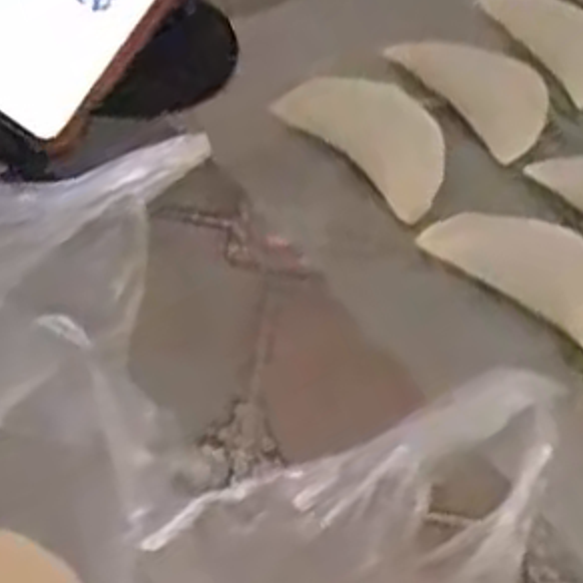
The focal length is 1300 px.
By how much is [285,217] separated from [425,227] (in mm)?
51

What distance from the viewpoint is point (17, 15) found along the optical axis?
482 mm

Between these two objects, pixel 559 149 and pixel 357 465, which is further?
pixel 559 149

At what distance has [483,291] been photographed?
18.10 inches

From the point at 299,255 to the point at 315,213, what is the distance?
18 mm

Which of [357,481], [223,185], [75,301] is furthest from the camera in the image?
[223,185]

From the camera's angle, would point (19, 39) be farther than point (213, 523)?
Yes

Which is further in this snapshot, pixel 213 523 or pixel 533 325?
pixel 533 325

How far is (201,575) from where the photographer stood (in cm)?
33.6

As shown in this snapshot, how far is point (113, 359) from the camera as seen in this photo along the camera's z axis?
40.5 cm

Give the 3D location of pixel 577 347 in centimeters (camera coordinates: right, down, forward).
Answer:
(9.7, 1.9, 45.5)

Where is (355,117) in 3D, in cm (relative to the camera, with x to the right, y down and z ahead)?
(2.5, -6.7, 50.3)

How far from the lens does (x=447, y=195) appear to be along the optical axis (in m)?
0.491

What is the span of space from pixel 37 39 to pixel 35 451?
0.174 m

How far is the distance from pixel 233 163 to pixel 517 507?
18.6cm

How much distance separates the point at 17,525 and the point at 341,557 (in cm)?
10.5

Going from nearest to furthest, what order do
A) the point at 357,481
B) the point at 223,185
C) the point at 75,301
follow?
the point at 357,481 → the point at 75,301 → the point at 223,185

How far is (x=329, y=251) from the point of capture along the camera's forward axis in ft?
1.560

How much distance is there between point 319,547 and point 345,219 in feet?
0.611

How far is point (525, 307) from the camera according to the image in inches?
18.08

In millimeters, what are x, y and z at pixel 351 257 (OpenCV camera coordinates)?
(21, -12, 474)

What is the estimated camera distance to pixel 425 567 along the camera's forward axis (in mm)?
361

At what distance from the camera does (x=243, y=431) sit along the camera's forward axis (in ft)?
1.372
